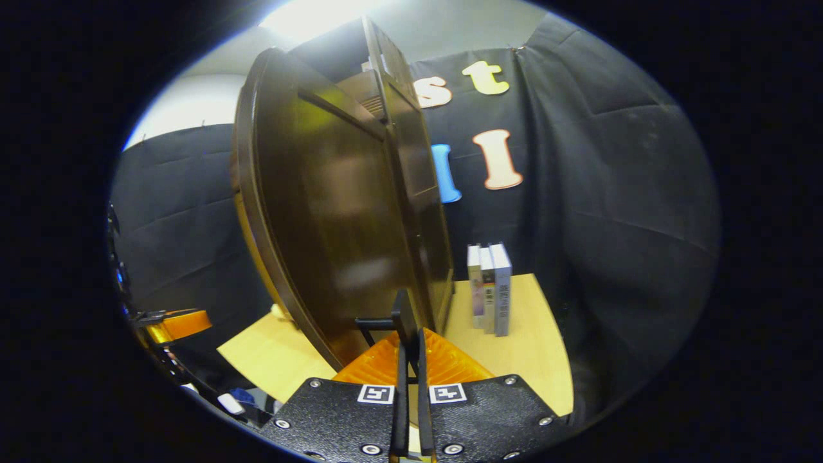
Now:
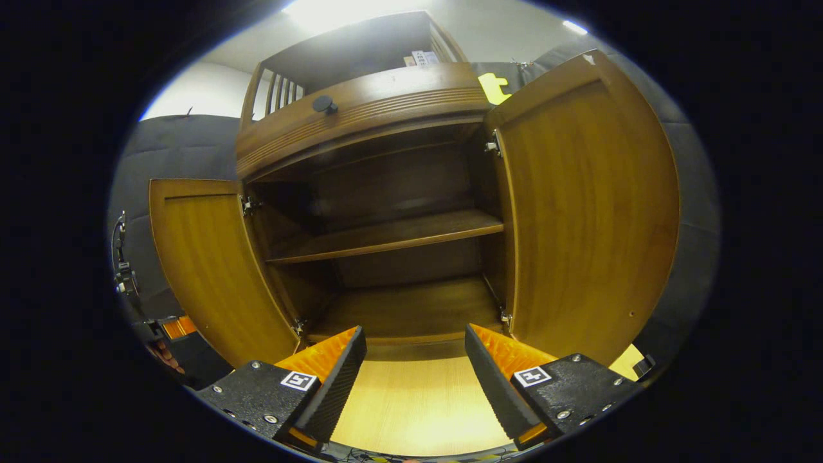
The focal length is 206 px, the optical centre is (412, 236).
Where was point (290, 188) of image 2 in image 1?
hidden
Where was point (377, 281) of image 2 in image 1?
hidden
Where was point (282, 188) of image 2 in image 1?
hidden
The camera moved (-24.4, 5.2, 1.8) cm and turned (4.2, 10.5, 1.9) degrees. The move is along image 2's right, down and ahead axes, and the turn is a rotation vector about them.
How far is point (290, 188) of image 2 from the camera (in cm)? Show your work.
Match in image 1: hidden, so can't triangulate
Depth by eye ≈ 54.6 cm
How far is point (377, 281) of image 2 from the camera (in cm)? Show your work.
Match in image 1: hidden, so can't triangulate
Depth by eye ≈ 79.0 cm
